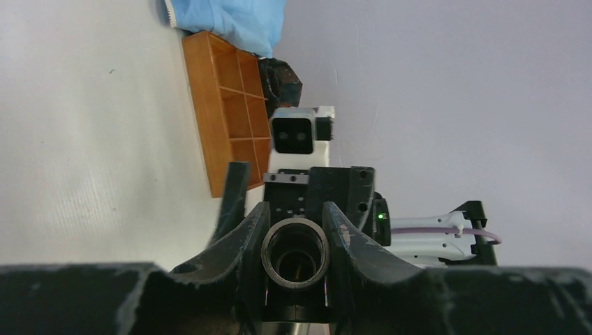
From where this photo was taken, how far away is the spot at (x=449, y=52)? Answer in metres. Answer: Estimated at 0.760 m.
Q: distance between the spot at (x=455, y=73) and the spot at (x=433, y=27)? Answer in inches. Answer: Close to 5.1 in.
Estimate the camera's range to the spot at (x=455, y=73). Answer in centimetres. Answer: Around 76.3 cm.
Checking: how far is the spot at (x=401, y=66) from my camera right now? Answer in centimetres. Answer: Estimated at 79.6 cm.
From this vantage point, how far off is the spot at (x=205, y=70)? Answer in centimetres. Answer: The spot at (x=205, y=70) sits about 46.7 cm away.
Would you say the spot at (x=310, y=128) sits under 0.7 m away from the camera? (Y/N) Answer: Y
